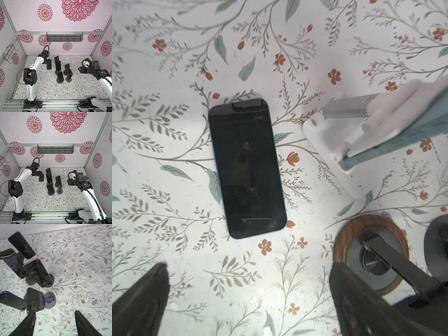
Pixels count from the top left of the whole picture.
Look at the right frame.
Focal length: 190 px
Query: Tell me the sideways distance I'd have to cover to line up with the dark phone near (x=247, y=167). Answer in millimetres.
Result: left 3
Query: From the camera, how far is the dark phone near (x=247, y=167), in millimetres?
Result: 218
